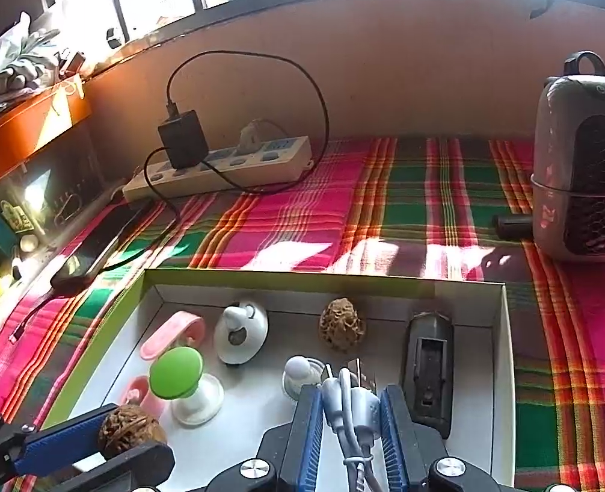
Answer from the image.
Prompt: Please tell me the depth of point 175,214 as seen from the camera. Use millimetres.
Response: The depth is 411 millimetres.

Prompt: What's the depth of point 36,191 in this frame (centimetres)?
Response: That's 45.6 centimetres.

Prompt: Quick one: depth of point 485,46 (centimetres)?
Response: 34.9 centimetres or so.

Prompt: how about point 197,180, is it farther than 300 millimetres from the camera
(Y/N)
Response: Y

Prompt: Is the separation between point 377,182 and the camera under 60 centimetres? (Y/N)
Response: Y

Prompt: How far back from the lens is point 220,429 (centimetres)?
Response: Close to 17.8 centimetres.

